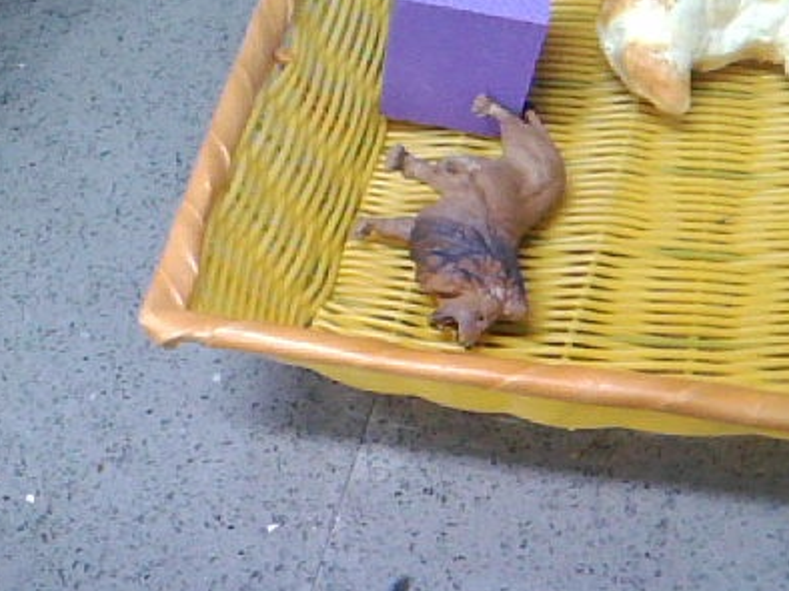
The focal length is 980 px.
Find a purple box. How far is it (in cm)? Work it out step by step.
Location: (467, 27)
Edges: (388, 37), (540, 54)
Size in the image = √((540 − 388)² + (54 − 37)²) = 153 px
True size ≈ 5.8 cm
Distance from the camera = focal length × true size ÷ size in the image = 980 × 5.8 ÷ 153 = 37.2 cm
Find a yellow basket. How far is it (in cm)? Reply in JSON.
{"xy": [775, 263], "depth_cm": 37.6}
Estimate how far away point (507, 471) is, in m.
0.35
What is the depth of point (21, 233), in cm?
41.9
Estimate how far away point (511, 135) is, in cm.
38.1
